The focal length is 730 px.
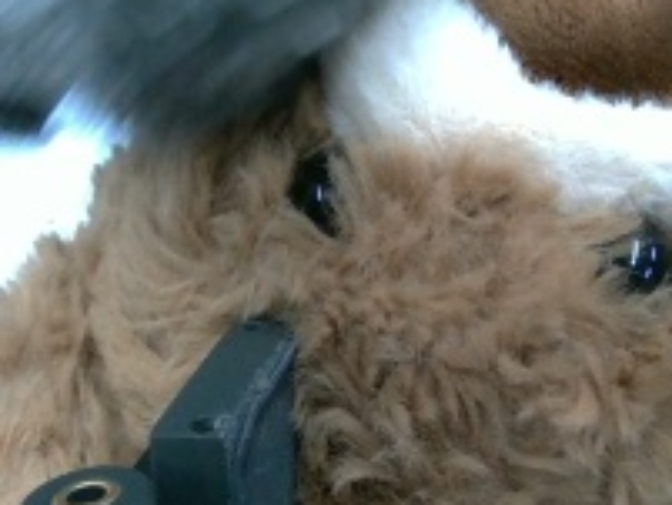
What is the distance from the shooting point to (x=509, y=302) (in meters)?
0.077

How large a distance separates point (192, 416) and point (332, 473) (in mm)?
21

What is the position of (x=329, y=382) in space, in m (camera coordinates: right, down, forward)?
(-0.001, 0.015, 0.082)

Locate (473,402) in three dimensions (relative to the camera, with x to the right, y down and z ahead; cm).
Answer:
(1.5, 1.6, 7.6)

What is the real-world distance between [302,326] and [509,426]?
0.086 ft

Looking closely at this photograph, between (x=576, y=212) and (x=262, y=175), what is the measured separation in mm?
39

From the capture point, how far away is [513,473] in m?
0.076

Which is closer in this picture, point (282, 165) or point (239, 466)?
point (239, 466)

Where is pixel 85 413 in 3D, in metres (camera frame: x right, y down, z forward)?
(-0.032, 0.021, 0.098)

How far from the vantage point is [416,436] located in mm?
78

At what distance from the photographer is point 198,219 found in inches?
3.81

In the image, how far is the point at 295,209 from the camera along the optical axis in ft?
0.298

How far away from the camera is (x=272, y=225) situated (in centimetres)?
9.1

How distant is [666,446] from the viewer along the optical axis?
0.076 m

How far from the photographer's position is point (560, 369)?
7.4 cm

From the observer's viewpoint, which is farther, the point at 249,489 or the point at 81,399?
the point at 81,399

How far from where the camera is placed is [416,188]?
82 mm

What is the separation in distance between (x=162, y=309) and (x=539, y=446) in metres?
0.050

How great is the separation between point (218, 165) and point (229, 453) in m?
0.043

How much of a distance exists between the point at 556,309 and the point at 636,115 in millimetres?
25

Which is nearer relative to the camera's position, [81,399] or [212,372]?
[212,372]
